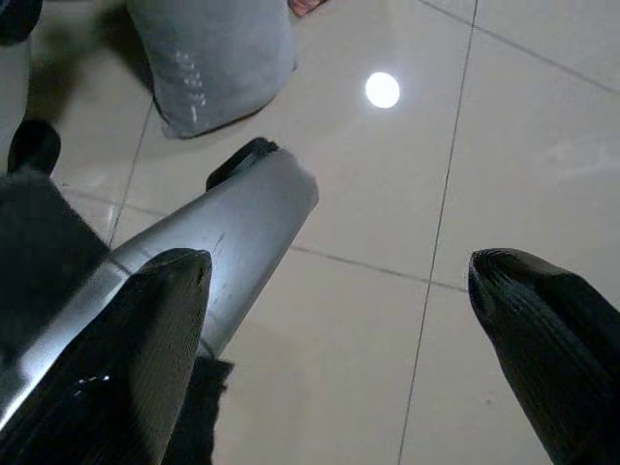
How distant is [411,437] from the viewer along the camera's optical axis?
71.6cm

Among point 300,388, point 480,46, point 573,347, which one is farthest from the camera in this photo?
point 480,46

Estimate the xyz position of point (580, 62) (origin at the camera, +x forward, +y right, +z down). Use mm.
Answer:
(918, 631, -387)

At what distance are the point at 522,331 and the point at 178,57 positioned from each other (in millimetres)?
524

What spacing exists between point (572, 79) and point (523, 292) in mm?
1062

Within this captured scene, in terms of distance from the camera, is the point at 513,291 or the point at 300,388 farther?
the point at 300,388

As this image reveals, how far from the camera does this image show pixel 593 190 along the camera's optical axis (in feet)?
2.947

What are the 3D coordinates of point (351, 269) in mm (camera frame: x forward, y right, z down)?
(701, 76, 71)

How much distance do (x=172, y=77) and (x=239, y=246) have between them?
41.2cm

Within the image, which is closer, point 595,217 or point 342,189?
point 342,189

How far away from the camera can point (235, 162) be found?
0.315 m

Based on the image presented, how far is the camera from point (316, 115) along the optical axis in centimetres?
70.2

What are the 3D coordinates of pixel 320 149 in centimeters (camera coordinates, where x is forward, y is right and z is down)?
(69.9, 2.1, -14.1)

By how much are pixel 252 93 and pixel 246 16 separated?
5.23 inches

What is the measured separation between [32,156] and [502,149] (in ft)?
2.784

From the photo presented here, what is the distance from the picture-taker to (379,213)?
2.384 feet

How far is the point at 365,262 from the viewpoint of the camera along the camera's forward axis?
711mm

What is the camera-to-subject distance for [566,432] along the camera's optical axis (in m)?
0.068

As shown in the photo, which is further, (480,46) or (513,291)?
(480,46)

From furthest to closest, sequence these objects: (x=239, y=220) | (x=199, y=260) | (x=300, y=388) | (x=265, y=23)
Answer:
(x=300, y=388) > (x=265, y=23) > (x=239, y=220) > (x=199, y=260)

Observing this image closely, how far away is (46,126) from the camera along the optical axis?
577mm

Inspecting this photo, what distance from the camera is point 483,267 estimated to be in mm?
94

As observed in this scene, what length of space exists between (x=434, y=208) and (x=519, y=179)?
229 millimetres
